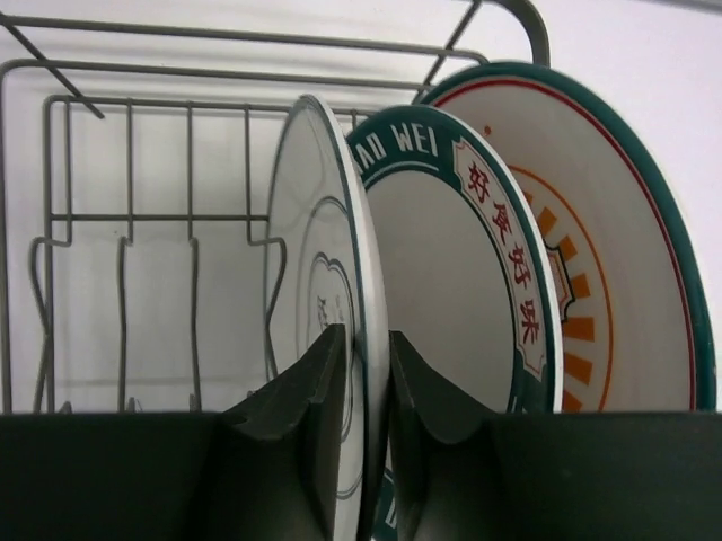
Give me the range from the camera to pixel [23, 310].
approximately 24.4 cm
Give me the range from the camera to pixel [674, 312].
approximately 10.2 cm
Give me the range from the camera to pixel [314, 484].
approximately 6.2 cm
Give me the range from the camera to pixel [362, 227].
approximately 11.7 cm
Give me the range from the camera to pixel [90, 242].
approximately 25.1 cm
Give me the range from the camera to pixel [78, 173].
approximately 25.0 cm
